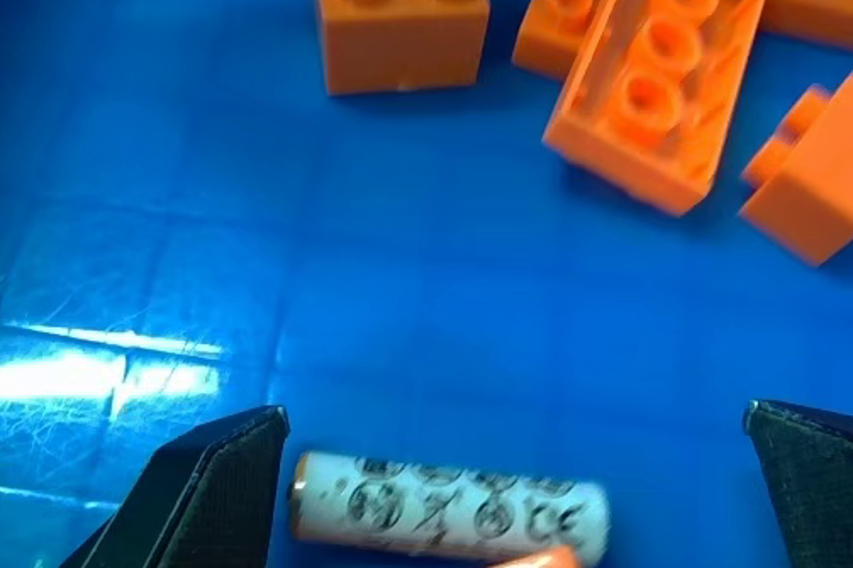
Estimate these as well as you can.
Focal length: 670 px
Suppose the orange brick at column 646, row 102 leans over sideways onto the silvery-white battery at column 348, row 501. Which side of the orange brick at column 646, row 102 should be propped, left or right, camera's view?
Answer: left
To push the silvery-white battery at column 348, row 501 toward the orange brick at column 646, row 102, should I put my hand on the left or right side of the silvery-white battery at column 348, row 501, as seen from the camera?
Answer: left
